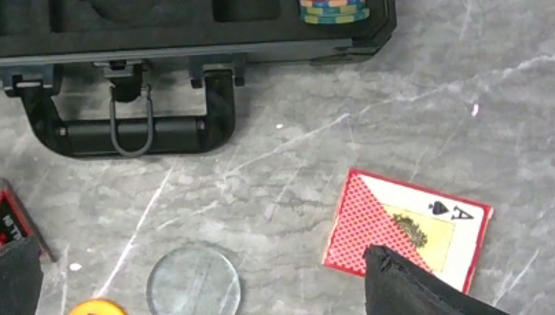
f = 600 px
need distance the spot at pixel <401, 72> to the spot at pixel <164, 101>
I need it in centimeters.
16.3
How far back from the lens is the spot at pixel <401, 72>? I need it in centimeters.
41.2
Estimate, in the real 3D scene, the distance from the spot at pixel <118, 187> to the spot at pixel <297, 68>. I need it in centimeters.
14.9
Where along the depth axis is the spot at pixel <164, 101>, counting from the camera? I need it in centimeters.
41.1
What is the Euclidean distance between the spot at pixel <349, 73> and the spot at pixel <408, 169>? I need it in centimeters.
7.6
How far away does the spot at pixel <349, 73> sit from the point where this was shot? I need it in centimeters.
41.3
